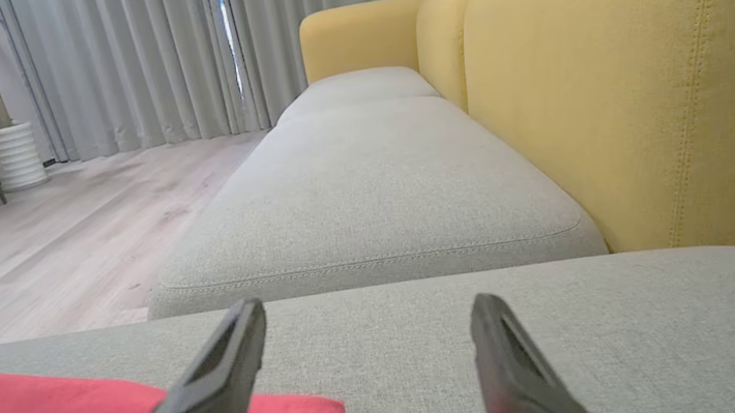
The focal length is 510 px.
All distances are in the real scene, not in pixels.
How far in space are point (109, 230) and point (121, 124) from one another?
1963mm

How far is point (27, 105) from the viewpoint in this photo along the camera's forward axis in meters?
3.494

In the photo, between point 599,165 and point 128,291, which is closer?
point 599,165

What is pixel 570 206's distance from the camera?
0.623m

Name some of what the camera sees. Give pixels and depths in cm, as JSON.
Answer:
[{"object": "yellow backrest", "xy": [680, 46], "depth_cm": 49.3}]

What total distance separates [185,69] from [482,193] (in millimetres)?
3313

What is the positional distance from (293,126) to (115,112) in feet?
9.161

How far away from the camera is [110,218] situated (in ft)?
6.978

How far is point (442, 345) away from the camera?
1.039 ft

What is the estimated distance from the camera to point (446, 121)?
43.38 inches

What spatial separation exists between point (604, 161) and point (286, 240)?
1.294ft

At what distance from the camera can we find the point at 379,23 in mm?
2646

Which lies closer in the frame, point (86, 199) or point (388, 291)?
point (388, 291)

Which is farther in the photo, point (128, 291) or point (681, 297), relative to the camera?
point (128, 291)

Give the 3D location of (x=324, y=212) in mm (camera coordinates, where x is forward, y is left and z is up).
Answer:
(655, 55, -9)

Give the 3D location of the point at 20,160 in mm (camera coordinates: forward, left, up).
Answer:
(2935, 1996, 261)

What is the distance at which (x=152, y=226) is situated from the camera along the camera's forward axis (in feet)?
6.333

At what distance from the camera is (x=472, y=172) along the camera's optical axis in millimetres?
733
